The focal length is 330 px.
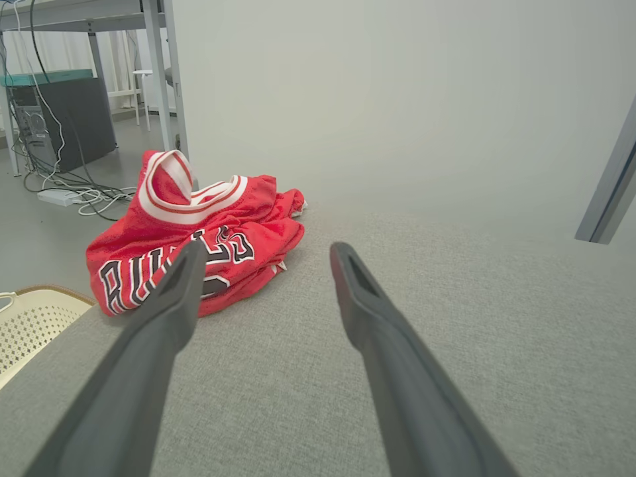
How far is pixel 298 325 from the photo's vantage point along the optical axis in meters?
0.277

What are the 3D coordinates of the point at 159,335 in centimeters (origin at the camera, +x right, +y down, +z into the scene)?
(-3.5, 2.1, 6.8)

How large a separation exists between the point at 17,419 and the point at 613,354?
1.415 feet

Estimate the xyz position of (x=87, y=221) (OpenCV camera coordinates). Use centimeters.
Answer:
(-89.2, -6.4, 115.3)

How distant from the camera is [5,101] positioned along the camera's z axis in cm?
124.1

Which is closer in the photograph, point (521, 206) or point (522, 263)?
point (522, 263)

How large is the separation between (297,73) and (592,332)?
27.49 inches

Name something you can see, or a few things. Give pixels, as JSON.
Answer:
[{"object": "garment", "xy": [201, 234]}]

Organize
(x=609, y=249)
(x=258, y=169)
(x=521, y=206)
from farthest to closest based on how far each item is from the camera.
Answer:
1. (x=258, y=169)
2. (x=521, y=206)
3. (x=609, y=249)

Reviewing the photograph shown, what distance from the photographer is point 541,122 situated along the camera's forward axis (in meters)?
0.656

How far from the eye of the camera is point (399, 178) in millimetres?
787

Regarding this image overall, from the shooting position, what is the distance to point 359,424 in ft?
0.701

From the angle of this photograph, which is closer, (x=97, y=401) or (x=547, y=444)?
(x=97, y=401)

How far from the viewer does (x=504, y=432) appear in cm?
21.4

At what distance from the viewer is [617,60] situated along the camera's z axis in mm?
580

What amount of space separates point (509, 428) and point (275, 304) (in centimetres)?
18.8

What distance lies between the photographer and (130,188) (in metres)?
1.390

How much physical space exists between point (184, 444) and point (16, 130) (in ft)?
6.278
